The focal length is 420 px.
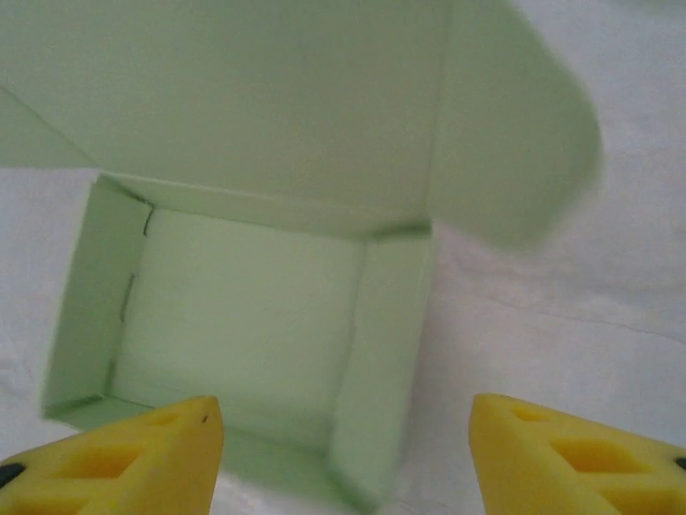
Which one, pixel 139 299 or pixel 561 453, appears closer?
pixel 561 453

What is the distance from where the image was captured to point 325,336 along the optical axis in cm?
19.9

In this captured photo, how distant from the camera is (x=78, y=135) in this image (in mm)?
157

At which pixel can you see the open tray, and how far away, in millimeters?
(248,323), 206 millimeters

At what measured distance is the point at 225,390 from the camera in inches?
8.04

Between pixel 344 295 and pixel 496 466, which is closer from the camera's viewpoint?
pixel 496 466

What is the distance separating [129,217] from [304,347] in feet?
0.35

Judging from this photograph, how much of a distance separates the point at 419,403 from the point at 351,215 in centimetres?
8.9

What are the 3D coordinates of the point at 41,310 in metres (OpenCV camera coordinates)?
(-0.165, 0.029, 0.232)

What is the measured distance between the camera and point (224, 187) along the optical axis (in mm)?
172

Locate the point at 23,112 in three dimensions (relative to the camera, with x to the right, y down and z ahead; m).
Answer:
(-0.111, -0.052, 0.147)

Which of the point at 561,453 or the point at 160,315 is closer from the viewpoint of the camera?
the point at 561,453

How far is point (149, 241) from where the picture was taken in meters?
0.21

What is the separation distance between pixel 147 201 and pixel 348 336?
124 millimetres

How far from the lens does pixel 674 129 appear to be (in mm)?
182

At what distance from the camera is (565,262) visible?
183 millimetres

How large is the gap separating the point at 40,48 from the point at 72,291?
4.36 inches

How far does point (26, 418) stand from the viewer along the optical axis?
224 millimetres
